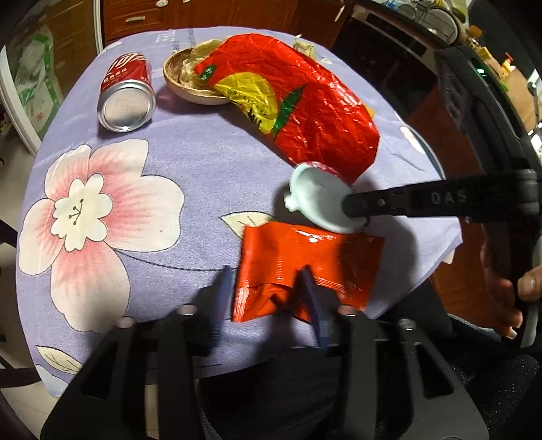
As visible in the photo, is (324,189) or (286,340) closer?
(286,340)

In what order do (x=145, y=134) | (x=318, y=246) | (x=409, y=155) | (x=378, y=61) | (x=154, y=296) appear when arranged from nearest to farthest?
(x=154, y=296), (x=318, y=246), (x=145, y=134), (x=409, y=155), (x=378, y=61)

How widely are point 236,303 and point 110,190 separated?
0.127 meters

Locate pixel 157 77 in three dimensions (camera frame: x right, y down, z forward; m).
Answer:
(-0.141, -0.188, 0.199)

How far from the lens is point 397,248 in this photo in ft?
0.567

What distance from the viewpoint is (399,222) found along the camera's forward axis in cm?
18.8

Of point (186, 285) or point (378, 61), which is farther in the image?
point (378, 61)

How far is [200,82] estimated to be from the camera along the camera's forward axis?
173 millimetres

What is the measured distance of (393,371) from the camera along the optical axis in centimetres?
5.2

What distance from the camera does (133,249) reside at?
0.386 feet

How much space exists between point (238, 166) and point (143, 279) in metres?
0.112

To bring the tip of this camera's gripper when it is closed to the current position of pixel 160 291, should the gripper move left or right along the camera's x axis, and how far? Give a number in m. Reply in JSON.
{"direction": "left", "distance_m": 0.065}

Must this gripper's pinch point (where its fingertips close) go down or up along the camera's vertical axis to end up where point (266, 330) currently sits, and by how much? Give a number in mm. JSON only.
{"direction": "down", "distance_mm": 35}

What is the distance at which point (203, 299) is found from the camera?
0.088m

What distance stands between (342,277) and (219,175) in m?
0.118

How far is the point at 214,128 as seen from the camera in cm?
17.7

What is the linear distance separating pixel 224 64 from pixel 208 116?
56mm

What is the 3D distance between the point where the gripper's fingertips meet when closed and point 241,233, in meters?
0.032

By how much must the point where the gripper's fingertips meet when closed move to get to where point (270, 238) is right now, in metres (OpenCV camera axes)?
(0.003, -0.023, 0.001)

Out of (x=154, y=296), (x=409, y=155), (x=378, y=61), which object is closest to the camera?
(x=154, y=296)

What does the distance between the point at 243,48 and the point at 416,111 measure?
744 millimetres

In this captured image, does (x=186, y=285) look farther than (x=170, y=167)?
No

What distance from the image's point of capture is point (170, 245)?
4.96 inches

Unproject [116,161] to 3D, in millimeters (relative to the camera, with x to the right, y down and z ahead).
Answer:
(-125, -49, 138)

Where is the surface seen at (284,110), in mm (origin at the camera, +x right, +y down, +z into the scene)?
(16, -93, 160)

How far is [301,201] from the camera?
14.2cm

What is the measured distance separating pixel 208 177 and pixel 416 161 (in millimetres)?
312
